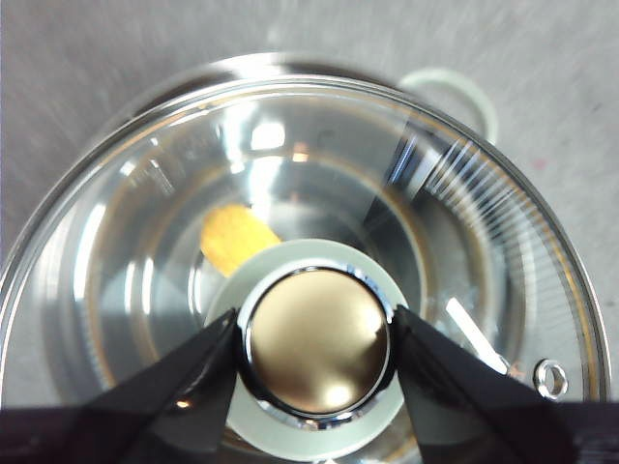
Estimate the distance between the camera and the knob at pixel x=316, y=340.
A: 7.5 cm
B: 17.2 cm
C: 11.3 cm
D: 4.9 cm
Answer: C
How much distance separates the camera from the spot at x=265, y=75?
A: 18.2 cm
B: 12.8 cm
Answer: A
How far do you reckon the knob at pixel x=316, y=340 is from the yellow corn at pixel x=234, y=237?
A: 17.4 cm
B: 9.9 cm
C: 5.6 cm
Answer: A
